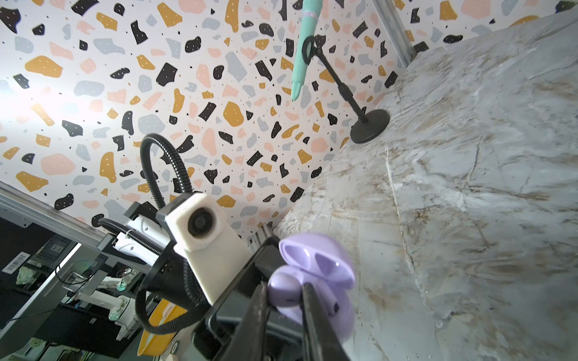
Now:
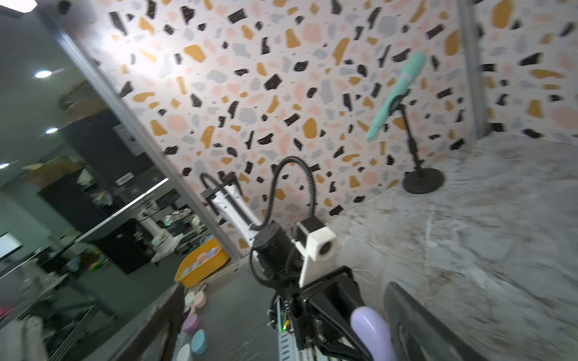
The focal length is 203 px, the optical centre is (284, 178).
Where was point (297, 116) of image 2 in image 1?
[212, 105]
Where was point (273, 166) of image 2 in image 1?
[206, 173]
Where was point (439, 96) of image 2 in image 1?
[356, 34]
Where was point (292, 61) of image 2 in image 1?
[180, 41]
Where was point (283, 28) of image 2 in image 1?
[152, 4]
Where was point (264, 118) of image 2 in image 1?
[173, 121]
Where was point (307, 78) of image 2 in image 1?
[206, 56]
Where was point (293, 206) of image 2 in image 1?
[249, 208]
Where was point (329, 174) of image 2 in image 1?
[274, 158]
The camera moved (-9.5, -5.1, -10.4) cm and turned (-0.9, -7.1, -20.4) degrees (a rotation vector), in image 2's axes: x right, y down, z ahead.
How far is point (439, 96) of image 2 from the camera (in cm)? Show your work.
Same point in image 1: (356, 34)
Lens distortion: small, but non-square pixels can throw off triangulation
Depth by eye ~ 69.4 cm
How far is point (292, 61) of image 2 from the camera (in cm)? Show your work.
Same point in image 1: (180, 41)
Lens distortion: small, but non-square pixels can throw off triangulation
Depth by eye ~ 63.9 cm
